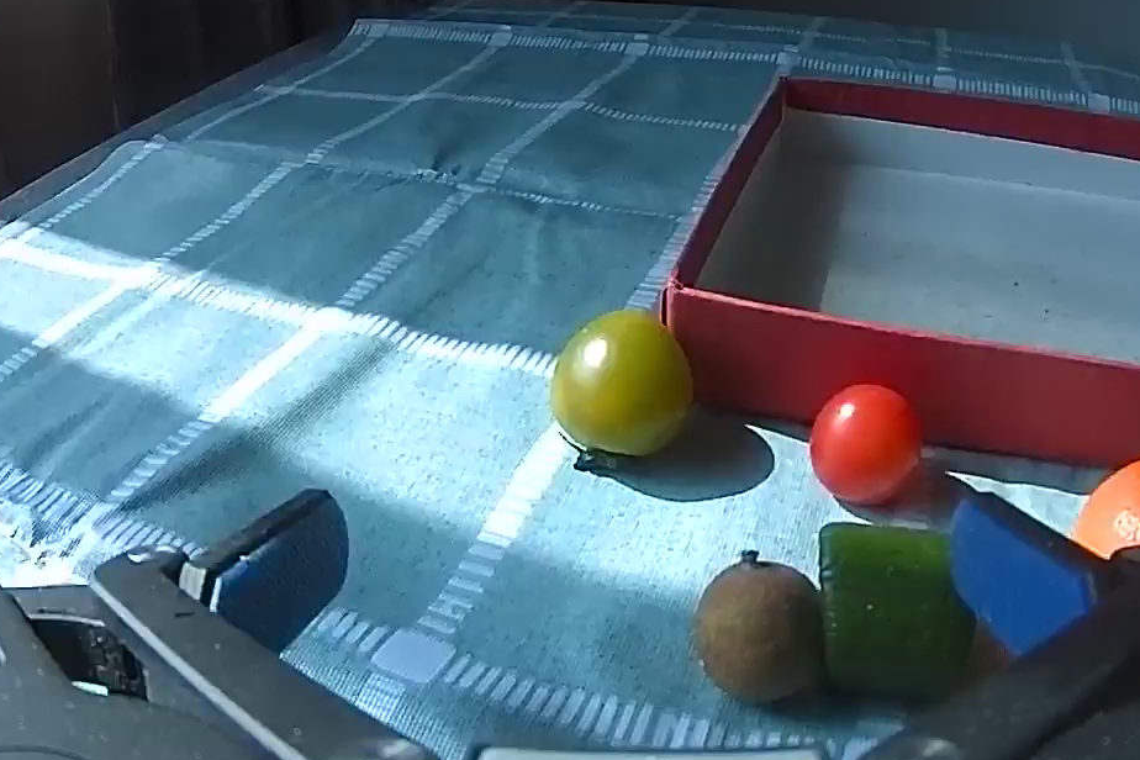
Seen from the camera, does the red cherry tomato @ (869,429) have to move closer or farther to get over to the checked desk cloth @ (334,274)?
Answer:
Farther
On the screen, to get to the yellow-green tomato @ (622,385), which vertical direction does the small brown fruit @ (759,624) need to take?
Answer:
Up
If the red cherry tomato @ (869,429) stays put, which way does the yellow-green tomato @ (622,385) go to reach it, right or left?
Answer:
Right
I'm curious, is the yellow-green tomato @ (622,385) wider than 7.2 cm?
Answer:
Nope
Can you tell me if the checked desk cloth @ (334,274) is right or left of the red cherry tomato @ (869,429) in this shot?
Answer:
Left
